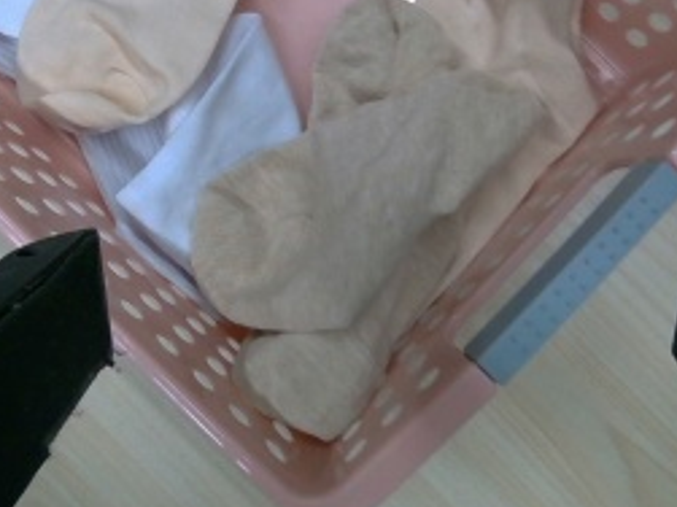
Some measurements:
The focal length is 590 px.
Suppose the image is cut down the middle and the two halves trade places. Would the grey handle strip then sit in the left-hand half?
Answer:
yes
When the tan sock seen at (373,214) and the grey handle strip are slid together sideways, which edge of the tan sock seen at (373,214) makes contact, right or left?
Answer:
right
